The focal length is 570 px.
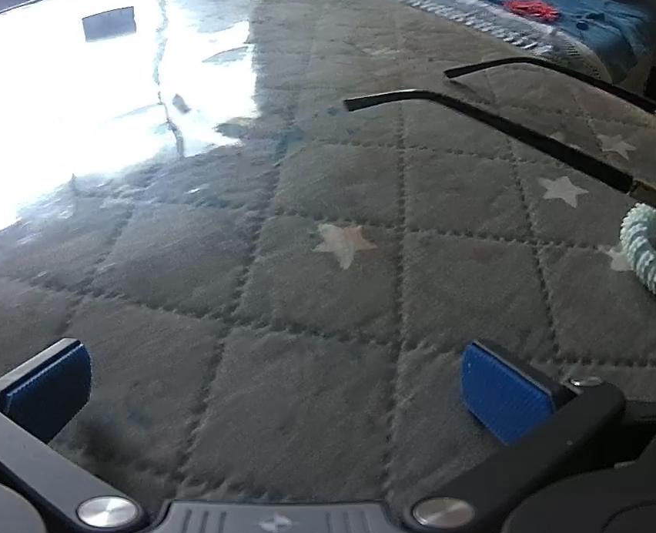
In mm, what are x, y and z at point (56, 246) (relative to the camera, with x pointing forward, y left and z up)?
(193, 98, 6)

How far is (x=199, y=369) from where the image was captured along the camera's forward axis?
0.157 m

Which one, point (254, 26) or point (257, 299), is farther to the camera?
point (254, 26)

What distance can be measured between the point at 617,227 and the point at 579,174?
3.6cm

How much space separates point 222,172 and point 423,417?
13.2cm

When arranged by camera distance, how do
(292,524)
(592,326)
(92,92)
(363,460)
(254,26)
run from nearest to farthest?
(292,524) < (363,460) < (592,326) < (92,92) < (254,26)

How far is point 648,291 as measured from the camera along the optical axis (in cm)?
17.9

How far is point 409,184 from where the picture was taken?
8.83 inches

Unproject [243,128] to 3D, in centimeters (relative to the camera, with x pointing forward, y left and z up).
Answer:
(25.5, 3.8, 6.3)

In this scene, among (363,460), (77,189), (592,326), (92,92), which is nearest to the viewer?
(363,460)

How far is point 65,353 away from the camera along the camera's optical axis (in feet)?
0.361

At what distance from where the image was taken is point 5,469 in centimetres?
6.4

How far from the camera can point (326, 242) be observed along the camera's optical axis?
0.649ft

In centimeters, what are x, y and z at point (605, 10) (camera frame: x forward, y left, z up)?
(151.4, -89.1, 76.6)

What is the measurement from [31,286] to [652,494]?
18.5 cm

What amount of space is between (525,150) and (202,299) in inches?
6.21

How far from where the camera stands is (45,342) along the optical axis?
15.9cm

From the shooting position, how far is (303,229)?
20.2 centimetres

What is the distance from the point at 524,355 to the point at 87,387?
11.9cm

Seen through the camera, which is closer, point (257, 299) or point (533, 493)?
point (533, 493)

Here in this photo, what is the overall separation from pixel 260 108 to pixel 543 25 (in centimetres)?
139.6

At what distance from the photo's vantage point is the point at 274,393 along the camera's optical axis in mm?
152

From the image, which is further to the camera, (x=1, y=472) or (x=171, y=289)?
(x=171, y=289)
